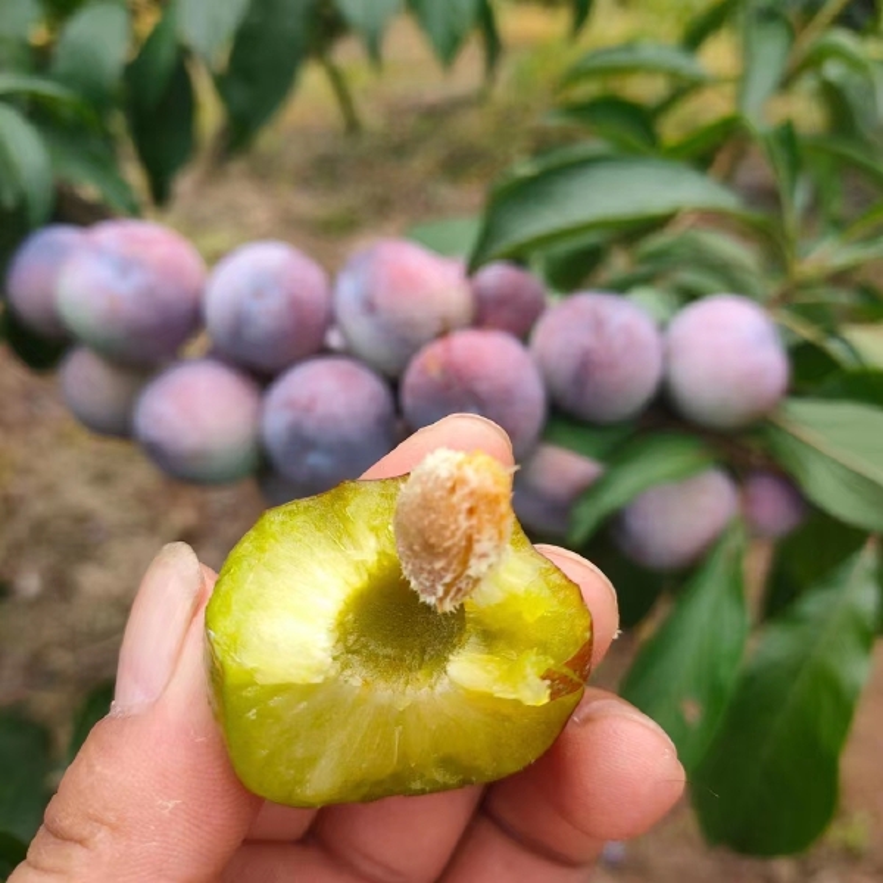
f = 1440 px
The span of the yellow flesh from edge to edge is 4 cm.
